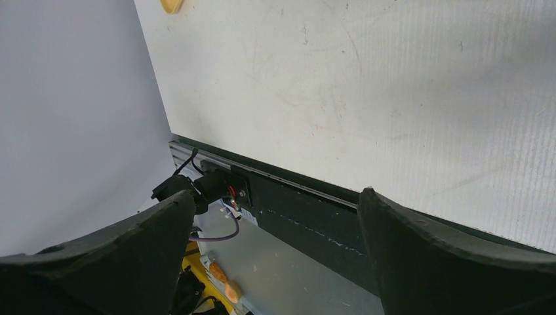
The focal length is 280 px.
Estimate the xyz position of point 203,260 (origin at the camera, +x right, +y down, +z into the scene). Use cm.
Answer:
(-26.2, 35.1, 99.1)

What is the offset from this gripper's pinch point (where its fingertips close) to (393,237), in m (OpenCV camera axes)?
(0.044, 0.011, -0.044)

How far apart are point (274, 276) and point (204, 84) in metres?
0.448

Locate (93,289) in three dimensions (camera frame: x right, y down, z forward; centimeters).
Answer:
(-4.5, 3.2, 6.9)

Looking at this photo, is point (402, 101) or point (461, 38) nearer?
point (461, 38)

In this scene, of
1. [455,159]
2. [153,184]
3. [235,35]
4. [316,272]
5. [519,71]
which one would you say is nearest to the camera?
[519,71]

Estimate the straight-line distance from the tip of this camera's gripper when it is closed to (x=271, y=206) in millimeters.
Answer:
403

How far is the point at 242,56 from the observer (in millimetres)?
450

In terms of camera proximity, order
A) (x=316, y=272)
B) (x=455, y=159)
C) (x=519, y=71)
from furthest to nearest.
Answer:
(x=316, y=272) → (x=455, y=159) → (x=519, y=71)

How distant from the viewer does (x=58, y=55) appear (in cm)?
64.4

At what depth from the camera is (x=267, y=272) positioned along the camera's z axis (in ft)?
2.190

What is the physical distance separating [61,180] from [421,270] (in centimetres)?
84.3

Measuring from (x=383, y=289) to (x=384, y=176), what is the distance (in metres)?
0.233

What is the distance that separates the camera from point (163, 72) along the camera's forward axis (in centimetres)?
71.2

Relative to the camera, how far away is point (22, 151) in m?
0.636

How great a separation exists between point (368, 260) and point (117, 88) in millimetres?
722

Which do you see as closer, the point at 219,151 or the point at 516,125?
the point at 516,125

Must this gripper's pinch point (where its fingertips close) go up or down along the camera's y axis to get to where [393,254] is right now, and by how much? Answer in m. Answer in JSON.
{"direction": "down", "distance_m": 0.018}

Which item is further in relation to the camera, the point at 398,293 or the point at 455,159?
the point at 455,159

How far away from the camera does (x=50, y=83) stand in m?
0.643

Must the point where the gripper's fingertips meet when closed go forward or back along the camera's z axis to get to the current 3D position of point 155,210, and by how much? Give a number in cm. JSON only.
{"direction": "back", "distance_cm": 4.0}

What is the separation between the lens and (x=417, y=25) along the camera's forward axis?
0.250m

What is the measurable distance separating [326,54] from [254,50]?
138mm

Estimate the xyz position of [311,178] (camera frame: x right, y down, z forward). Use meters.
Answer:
(0.052, 0.029, 0.439)

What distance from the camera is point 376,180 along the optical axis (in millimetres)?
342

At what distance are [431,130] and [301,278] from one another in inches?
15.79

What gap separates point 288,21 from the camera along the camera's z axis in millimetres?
358
